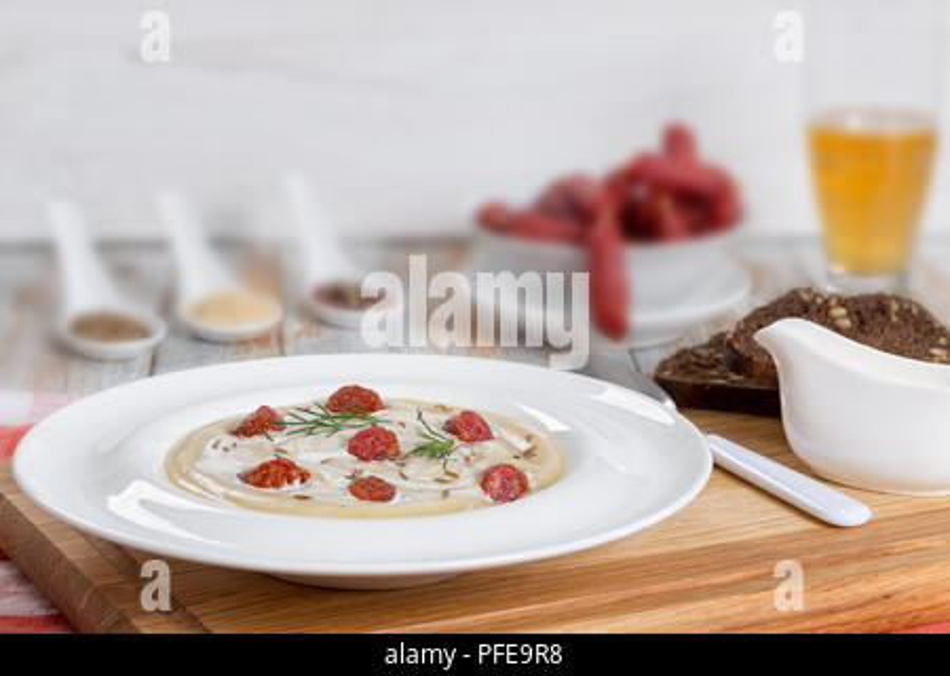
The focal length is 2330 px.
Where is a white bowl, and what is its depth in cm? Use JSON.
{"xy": [642, 263], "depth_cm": 137.7}
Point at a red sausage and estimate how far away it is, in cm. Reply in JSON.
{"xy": [609, 275], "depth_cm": 136.5}
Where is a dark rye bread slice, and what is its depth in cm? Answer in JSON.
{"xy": [714, 381], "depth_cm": 102.3}
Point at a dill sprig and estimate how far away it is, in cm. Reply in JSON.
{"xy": [324, 421], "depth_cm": 91.7}
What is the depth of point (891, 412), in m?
0.93
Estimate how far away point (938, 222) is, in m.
1.70
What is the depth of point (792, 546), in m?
0.91
